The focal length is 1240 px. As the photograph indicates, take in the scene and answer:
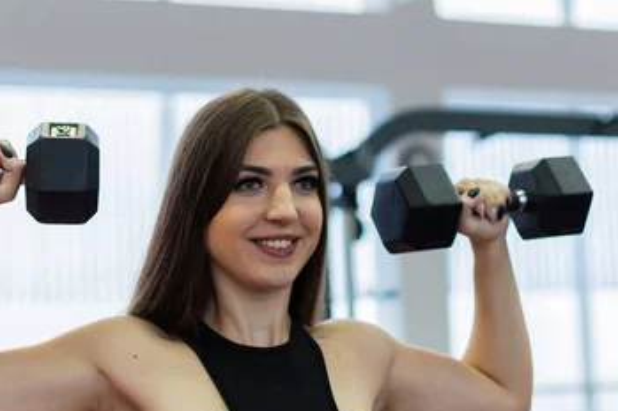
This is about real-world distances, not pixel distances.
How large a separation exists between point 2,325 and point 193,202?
413cm

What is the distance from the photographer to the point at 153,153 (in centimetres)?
577

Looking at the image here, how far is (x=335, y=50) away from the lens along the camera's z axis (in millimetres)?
5852

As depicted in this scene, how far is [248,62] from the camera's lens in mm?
5698

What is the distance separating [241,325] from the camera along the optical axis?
4.97 feet

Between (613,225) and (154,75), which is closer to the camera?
(154,75)

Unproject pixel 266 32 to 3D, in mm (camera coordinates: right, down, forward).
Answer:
(-197, -797, 5735)

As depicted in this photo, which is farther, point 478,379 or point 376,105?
point 376,105

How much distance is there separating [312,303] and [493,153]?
4.87 metres

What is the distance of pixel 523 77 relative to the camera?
20.4 feet

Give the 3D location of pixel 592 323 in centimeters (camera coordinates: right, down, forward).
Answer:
(152, 63, 667)

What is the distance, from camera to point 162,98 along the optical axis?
584 cm

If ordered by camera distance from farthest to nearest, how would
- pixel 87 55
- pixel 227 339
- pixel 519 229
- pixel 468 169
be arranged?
pixel 468 169 → pixel 87 55 → pixel 519 229 → pixel 227 339

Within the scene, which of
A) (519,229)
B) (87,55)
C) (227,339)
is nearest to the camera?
(227,339)

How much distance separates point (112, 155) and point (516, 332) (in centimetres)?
409

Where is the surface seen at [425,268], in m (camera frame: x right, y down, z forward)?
(0.57, 0.30, 6.00)

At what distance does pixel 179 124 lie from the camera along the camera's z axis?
5.86 metres

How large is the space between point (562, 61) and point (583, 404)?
1.83 m

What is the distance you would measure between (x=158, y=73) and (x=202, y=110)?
4050 millimetres

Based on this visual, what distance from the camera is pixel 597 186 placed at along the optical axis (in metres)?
6.52

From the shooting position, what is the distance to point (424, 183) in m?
1.65

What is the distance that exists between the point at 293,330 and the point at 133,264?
4.17 metres

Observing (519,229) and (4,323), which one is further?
(4,323)
